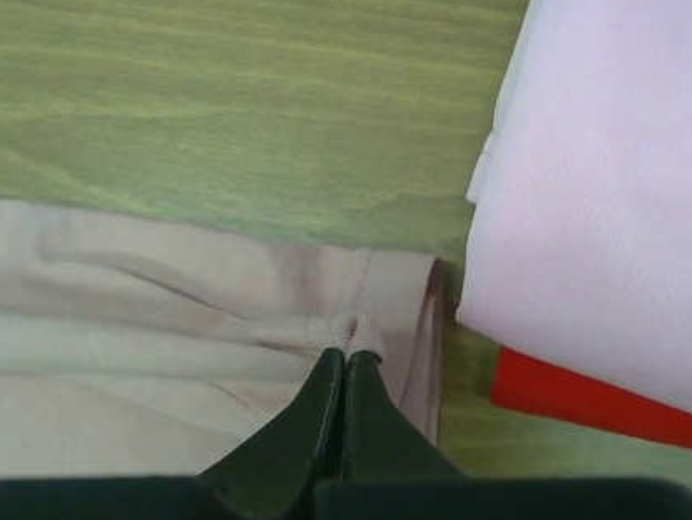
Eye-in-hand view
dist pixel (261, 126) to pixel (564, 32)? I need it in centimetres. 10.5
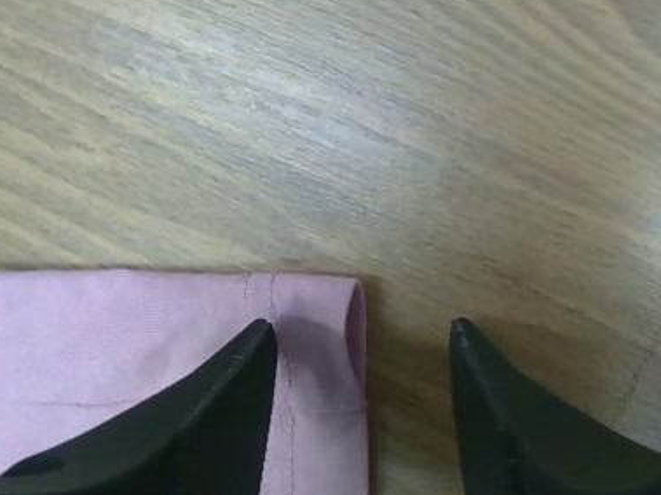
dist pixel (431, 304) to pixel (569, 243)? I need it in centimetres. 3.3
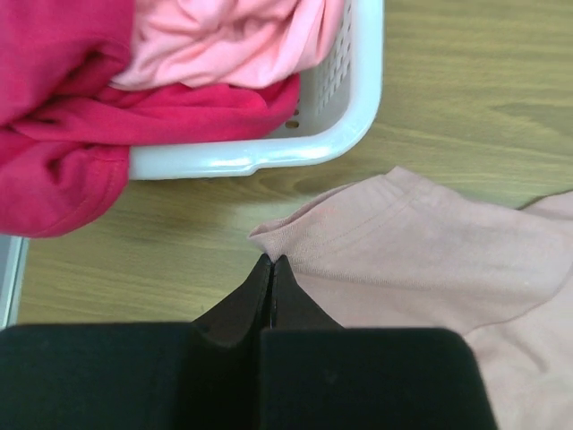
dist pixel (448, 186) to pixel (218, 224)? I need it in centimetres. 18.0
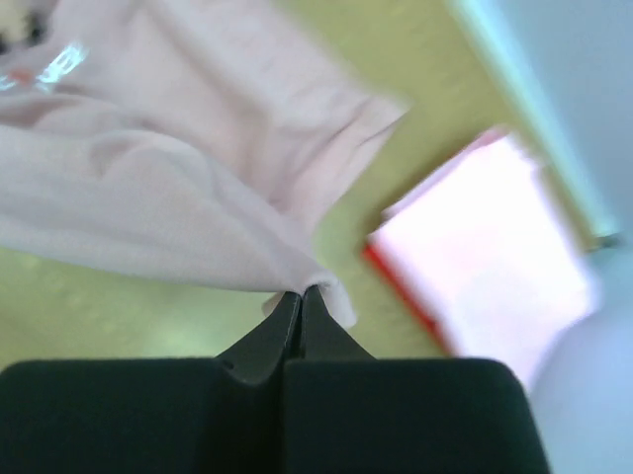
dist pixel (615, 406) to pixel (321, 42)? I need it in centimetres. 50.7
